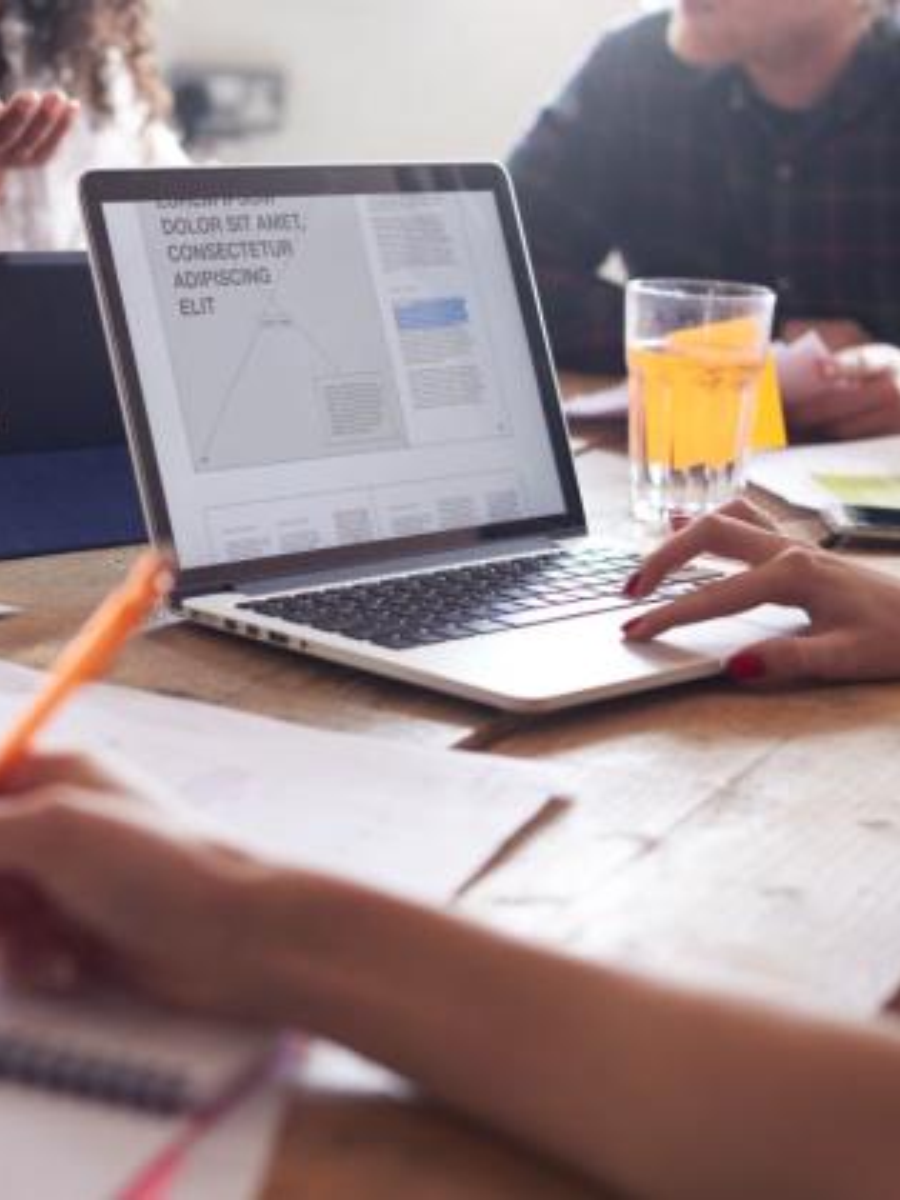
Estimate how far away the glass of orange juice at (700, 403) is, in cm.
150.4
